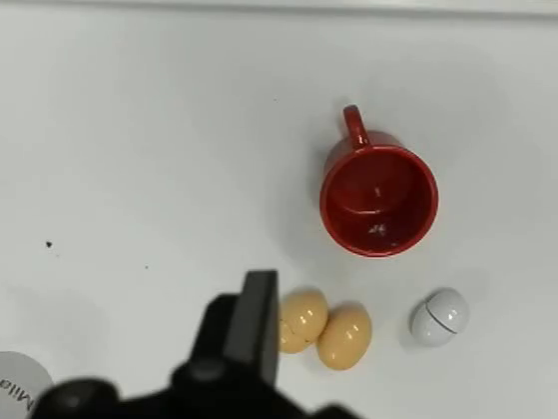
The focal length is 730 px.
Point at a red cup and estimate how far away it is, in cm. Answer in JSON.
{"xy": [377, 201], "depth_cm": 63.6}
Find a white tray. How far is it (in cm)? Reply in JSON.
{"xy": [102, 118], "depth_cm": 62.3}
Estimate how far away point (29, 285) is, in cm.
67.8
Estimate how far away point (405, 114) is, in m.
0.623
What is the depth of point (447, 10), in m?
0.586
